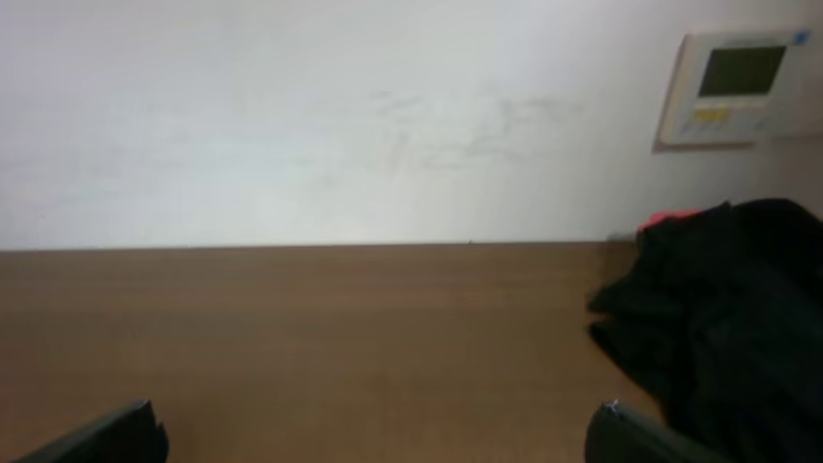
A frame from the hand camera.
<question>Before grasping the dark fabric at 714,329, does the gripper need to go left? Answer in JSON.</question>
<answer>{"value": false}</answer>
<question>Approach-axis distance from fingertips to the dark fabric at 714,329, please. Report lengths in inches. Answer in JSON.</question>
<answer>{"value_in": 10.3}</answer>
